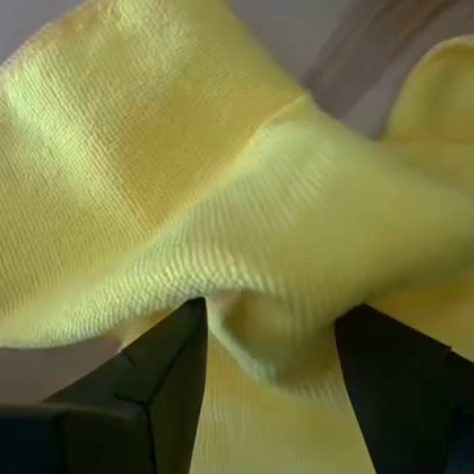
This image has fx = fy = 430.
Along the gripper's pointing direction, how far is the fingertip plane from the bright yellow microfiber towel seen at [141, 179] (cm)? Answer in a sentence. Moving straight along its axis, the tool tip reaches the level of the bright yellow microfiber towel seen at [141, 179] after 6.4 cm.
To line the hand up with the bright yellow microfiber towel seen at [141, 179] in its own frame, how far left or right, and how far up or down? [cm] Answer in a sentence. To line the gripper up with the bright yellow microfiber towel seen at [141, 179] in its own frame, it should move 4.5 cm to the left and 2.2 cm up.
